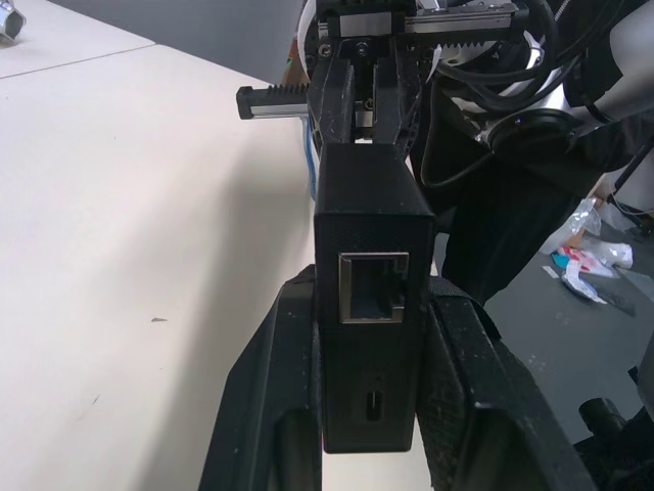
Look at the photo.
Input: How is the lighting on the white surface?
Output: It's brightly lit, with a soft shadow falling across it.
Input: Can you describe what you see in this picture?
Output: A black gripper is holding a small black device with a network-style port beside a white tabletop, with another robotic gripper, cables and a cluttered grey floor in the background.
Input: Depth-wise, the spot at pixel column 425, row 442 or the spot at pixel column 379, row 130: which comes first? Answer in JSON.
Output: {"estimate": "spot at pixel column 425, row 442"}
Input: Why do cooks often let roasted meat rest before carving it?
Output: Resting helps the meat hold on to its juices when it's cut.
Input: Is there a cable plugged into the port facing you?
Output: No, it's empty.
